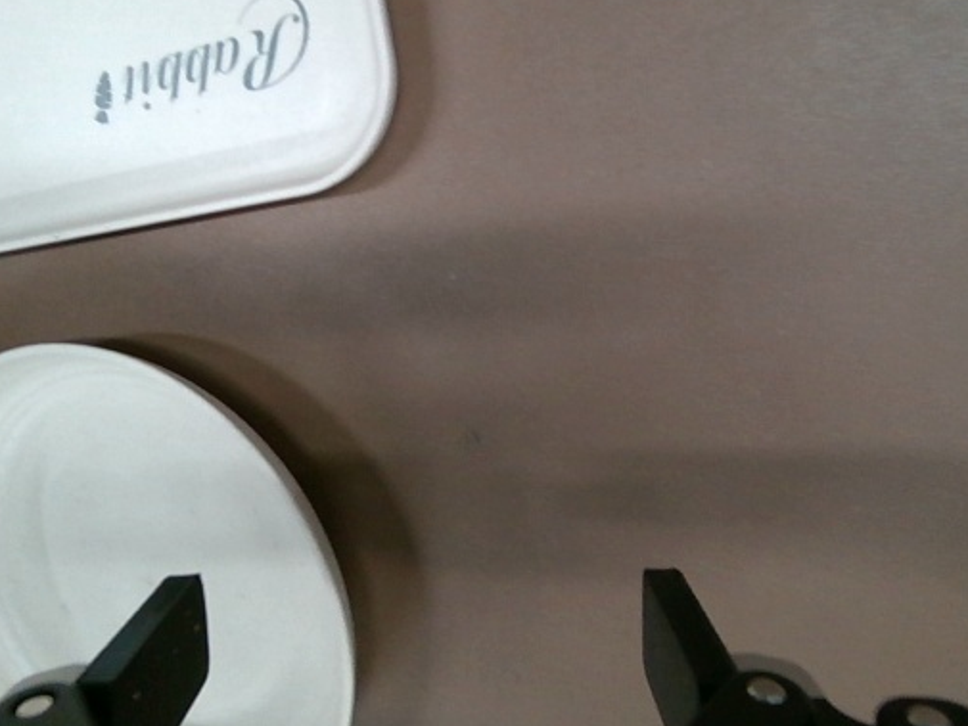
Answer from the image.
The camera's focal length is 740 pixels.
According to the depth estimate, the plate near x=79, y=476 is 28.9 centimeters from the camera.
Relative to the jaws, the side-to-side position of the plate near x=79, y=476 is 14.3 centimeters to the left.
